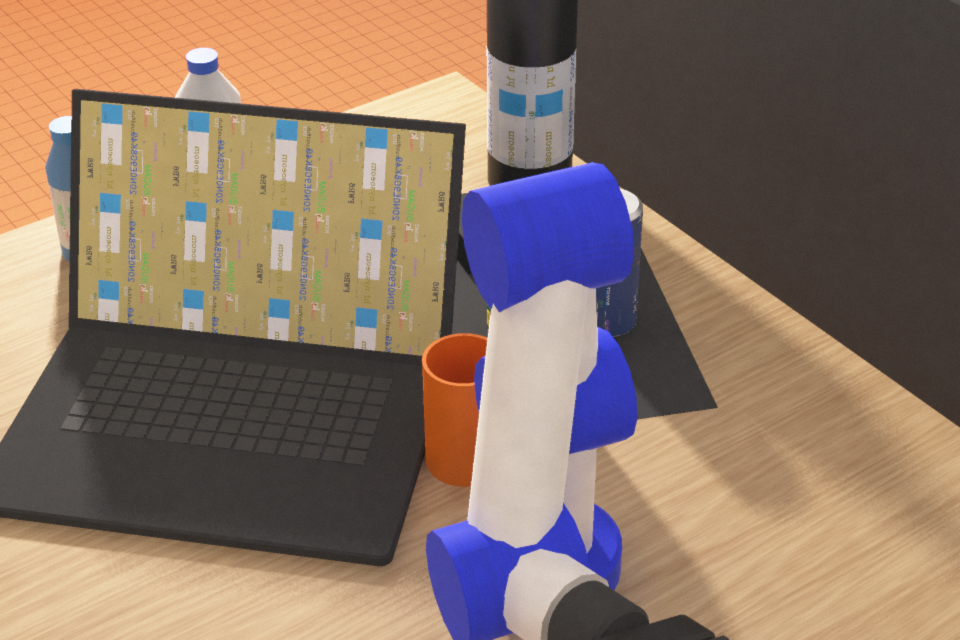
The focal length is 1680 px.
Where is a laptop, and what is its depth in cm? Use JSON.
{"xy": [243, 326], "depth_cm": 150.9}
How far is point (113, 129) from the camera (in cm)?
148.8
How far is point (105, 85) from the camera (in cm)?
351.9
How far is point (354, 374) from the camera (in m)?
1.48
